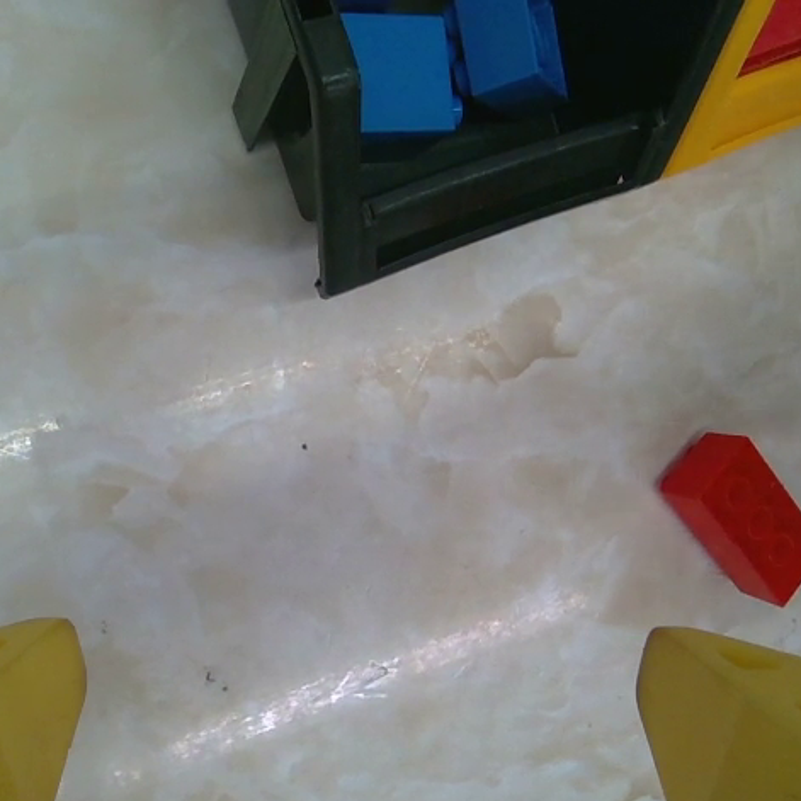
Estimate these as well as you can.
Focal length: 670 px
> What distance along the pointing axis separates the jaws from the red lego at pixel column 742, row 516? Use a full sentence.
In the gripper's forward direction, the gap from the tips to the red lego at pixel column 742, row 516 measures 13.7 cm.
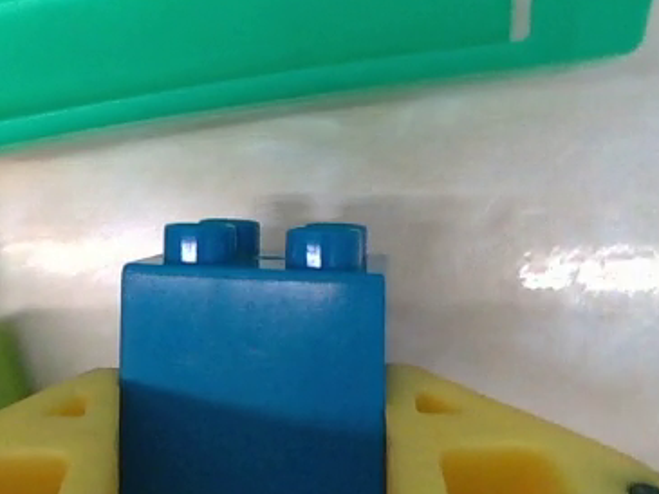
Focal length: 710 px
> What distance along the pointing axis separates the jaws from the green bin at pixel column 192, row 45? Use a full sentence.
In the gripper's forward direction, the gap from the tips to the green bin at pixel column 192, row 45 measures 2.6 cm.
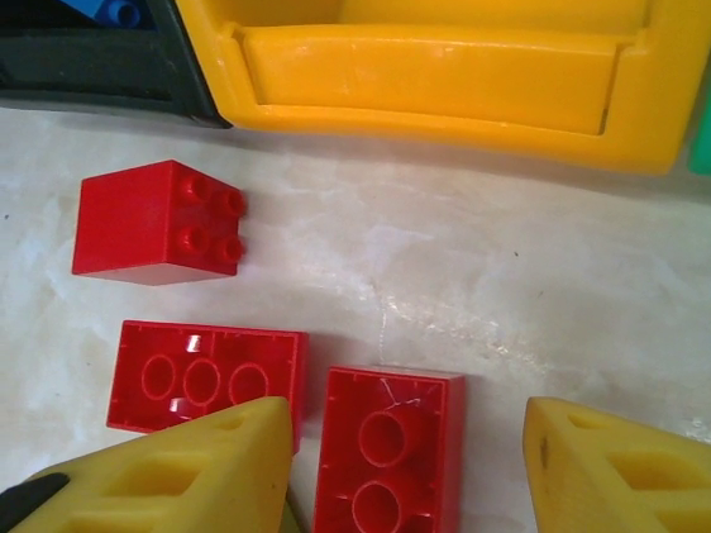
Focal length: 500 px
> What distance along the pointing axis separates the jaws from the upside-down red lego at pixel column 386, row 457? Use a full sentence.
In the gripper's forward direction, the gap from the tips to the upside-down red lego at pixel column 386, row 457 measures 1.5 cm.
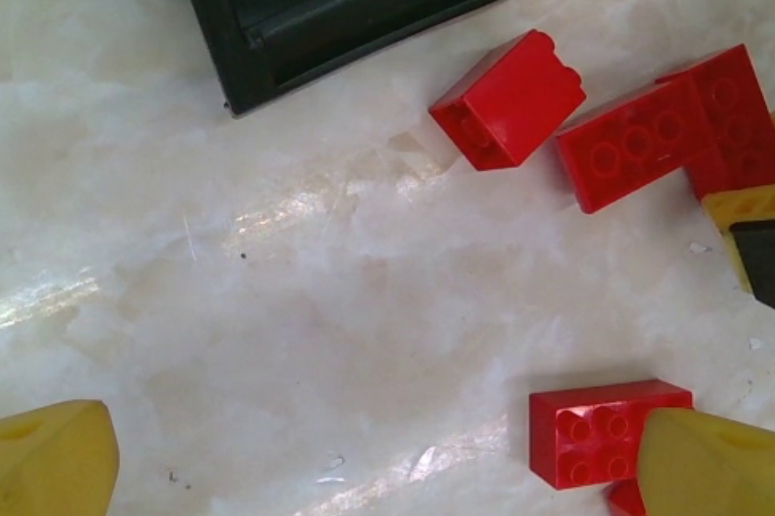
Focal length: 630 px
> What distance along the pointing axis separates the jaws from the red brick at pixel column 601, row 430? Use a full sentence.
In the gripper's forward direction, the gap from the tips to the red brick at pixel column 601, row 430 measures 10.8 cm.
